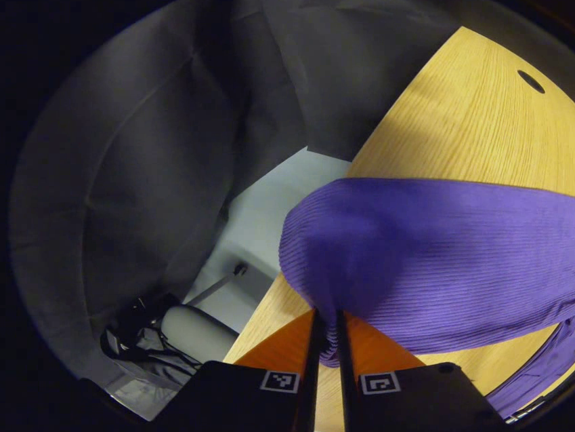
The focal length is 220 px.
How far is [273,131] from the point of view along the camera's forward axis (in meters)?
0.73

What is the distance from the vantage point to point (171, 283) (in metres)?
0.70

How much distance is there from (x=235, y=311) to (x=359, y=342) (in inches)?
34.81

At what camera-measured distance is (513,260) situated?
0.311 ft

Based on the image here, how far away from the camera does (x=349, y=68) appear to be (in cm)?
44.8

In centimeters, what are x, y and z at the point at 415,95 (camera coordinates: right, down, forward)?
(10.3, -12.3, 13.7)

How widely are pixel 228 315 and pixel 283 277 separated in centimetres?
86.5

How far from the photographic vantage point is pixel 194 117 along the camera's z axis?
1.288 feet

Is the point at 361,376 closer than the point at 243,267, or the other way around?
the point at 361,376

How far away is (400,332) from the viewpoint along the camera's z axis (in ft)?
0.37

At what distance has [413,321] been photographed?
112mm

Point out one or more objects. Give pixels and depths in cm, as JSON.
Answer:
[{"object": "tabletop", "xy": [479, 116], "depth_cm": 11.8}]

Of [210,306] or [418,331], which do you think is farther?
[210,306]

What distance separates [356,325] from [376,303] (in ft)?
0.08

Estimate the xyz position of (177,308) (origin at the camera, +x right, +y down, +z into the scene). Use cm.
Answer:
(-31.8, 27.2, 49.0)

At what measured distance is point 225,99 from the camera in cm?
45.3

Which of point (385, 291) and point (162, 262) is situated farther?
point (162, 262)

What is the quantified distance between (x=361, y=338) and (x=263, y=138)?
2.493ft
